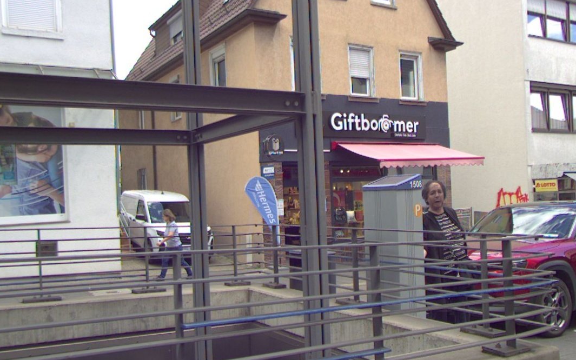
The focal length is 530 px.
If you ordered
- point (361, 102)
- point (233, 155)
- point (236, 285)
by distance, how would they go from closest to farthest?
1. point (236, 285)
2. point (233, 155)
3. point (361, 102)

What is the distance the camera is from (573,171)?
1964cm

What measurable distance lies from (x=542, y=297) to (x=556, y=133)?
1735 cm

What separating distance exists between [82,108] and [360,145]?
7344mm

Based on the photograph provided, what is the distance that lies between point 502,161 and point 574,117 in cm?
444

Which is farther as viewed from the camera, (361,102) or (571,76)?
(571,76)

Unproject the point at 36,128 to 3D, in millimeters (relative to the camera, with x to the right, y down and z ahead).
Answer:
(-1872, -367, 3849)

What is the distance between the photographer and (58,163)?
36.3 feet

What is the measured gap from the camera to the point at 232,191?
14.9m

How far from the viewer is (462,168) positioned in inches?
894

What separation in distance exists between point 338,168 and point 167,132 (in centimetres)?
1249

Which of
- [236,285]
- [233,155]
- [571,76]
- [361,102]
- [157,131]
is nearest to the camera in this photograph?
[157,131]

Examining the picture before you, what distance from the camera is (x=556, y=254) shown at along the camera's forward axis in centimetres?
662

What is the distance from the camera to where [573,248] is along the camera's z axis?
22.0 ft

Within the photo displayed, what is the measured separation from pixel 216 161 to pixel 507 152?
11712mm

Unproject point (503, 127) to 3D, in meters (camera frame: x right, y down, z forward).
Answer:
(8.20, -1.90, 21.11)

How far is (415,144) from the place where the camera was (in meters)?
16.2

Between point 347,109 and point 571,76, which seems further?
point 571,76

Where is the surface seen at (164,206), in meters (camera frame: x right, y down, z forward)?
(-2.66, 0.54, 11.23)

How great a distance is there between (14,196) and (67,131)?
25.3ft

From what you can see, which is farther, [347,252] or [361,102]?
[361,102]

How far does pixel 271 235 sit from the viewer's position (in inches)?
217

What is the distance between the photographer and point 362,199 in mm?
4602
